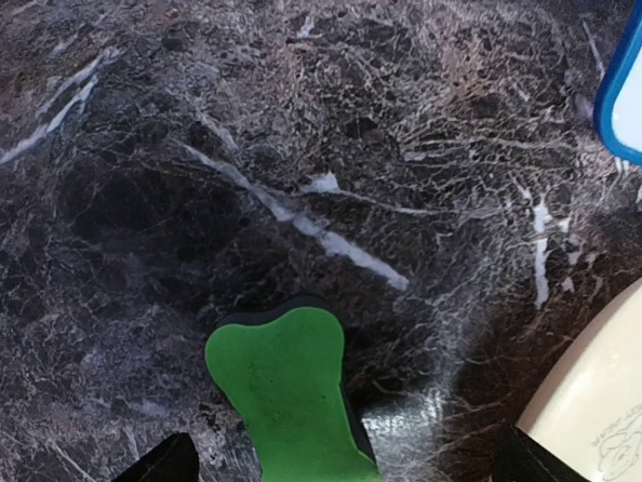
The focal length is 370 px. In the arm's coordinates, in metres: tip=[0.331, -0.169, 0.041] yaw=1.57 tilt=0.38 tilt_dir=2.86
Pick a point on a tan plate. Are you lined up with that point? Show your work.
Tan plate: pixel (611, 410)
Where the gripper would land: (342, 443)
Offset right in the picture ≈ 0.125 m
Offset up in the picture ≈ -0.018 m, ignoring height (the point only appears above the landing spot because of the viewpoint)
Picture right, in the arm's axes = (cos(yaw), sin(yaw)) = (cos(1.57), sin(1.57)) = (0.001, 1.000)
Picture up, in the arm's axes = (-sin(yaw), cos(yaw)) = (-1.000, 0.001)
Move = offset right × picture right + offset up × picture up = 0.125 × (0.001, 1.000) + (-0.018) × (-1.000, 0.001) = (0.018, 0.125) m
Goal = tip + move = (0.331, -0.169) + (0.018, 0.125) = (0.349, -0.044) m
Distance to move = √(0.018² + 0.125²) = 0.126 m
Lined up (within 0.02 m)? 0.126 ≥ 0.02, so no
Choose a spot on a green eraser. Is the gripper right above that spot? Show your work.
Green eraser: pixel (275, 361)
Where the gripper would land: (342, 443)
Offset right in the picture ≈ -0.018 m
Offset up in the picture ≈ 0.027 m
Picture right, in the arm's axes = (cos(yaw), sin(yaw)) = (cos(1.57), sin(1.57)) = (0.001, 1.000)
Picture up, in the arm's axes = (-sin(yaw), cos(yaw)) = (-1.000, 0.001)
Move = offset right × picture right + offset up × picture up = -0.018 × (0.001, 1.000) + 0.027 × (-1.000, 0.001) = (-0.027, -0.018) m
Goal = tip + move = (0.331, -0.169) + (-0.027, -0.018) = (0.304, -0.187) m
Distance to move = √((-0.027)² + (-0.018)²) = 0.032 m
Lined up (within 0.02 m)? 0.032 ≥ 0.02, so no
